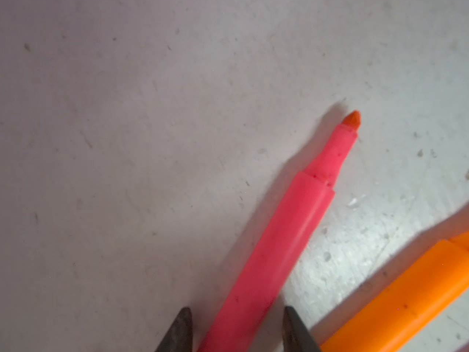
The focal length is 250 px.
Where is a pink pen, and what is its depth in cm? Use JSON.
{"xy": [309, 194], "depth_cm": 8.4}
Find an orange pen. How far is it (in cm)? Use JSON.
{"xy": [446, 270], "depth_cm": 8.3}
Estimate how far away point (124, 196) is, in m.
0.094
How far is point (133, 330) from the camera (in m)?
0.098
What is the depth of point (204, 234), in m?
0.095
